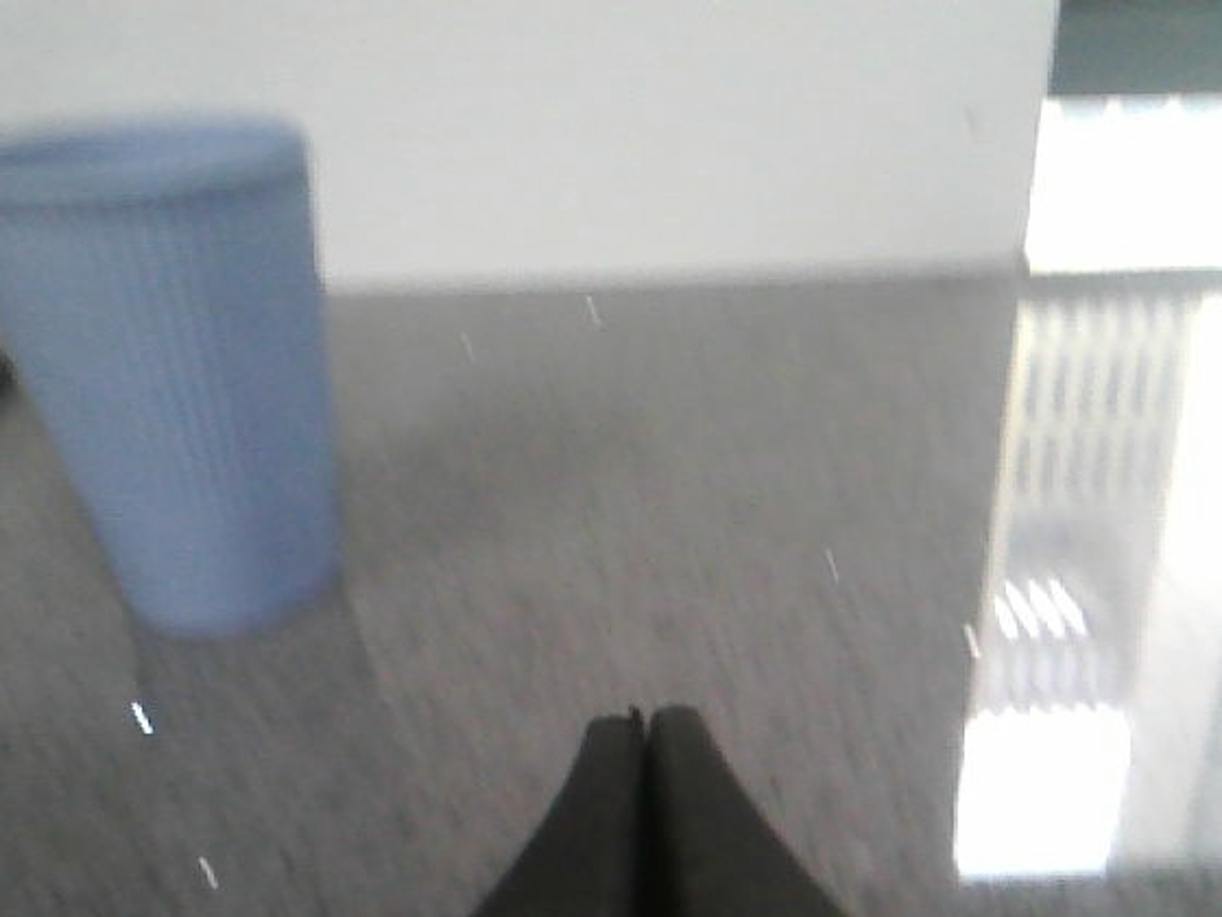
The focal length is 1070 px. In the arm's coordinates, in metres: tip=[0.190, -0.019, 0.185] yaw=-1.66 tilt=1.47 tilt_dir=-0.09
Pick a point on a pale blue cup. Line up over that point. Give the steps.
Pale blue cup: at (145, 249)
Where the gripper would land: below the picture
Gap right in the picture ≈ -0.109 m
Gap up in the picture ≈ 0.136 m
Picture right, in the arm's axes = (cos(yaw), sin(yaw)) = (cos(-1.66), sin(-1.66)) = (-0.089, -0.996)
Picture up, in the arm's axes = (-sin(yaw), cos(yaw)) = (0.996, -0.089)
Move = gap right * picture right + gap up * picture up = -0.109 * (-0.089, -0.996) + 0.136 * (0.996, -0.089) = (0.145, 0.096) m
New position = tip + move = (0.190, -0.019) + (0.145, 0.096) = (0.335, 0.077) m
Length of the move = sqrt(0.145^2 + 0.096^2) = 0.174 m
Lined up before the move (within 0.02 m)? 0.174 >= 0.02, so no
